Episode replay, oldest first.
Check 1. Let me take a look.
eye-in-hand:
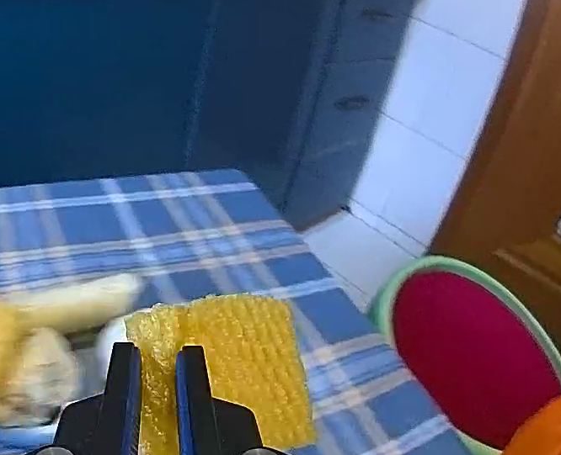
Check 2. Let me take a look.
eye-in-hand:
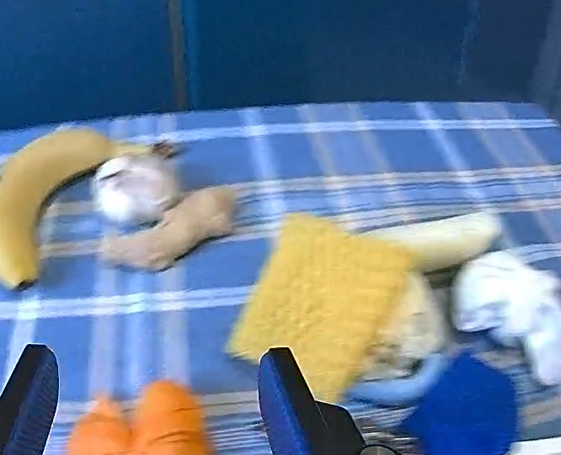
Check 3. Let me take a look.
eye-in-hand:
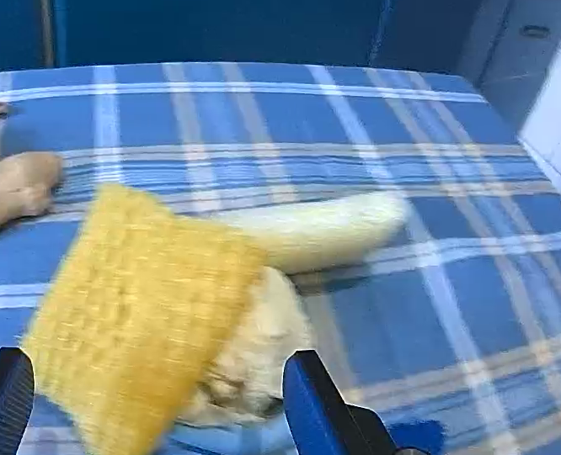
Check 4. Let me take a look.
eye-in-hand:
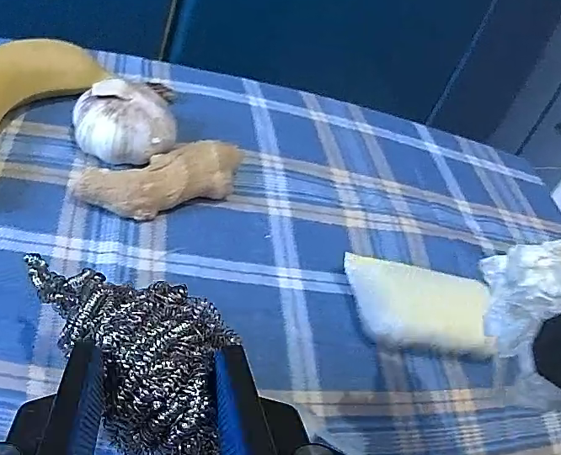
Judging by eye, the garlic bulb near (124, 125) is 0.249 metres from the camera.
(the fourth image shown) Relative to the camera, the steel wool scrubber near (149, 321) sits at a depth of 0.123 metres.
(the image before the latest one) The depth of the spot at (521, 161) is 0.355 metres.
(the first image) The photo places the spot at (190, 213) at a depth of 0.467 metres.
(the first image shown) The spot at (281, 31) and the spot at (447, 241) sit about 0.754 metres from each other.
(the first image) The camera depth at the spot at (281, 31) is 0.908 metres.
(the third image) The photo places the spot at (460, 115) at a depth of 0.378 metres.
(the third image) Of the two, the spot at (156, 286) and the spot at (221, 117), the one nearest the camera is the spot at (156, 286).
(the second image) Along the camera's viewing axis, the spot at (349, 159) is 0.386 metres out.
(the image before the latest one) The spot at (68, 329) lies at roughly 0.157 metres from the camera.
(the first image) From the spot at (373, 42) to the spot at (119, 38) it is 0.756 metres.
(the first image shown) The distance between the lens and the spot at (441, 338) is 0.579 metres.
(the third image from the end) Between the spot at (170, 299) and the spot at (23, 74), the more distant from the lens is the spot at (23, 74).
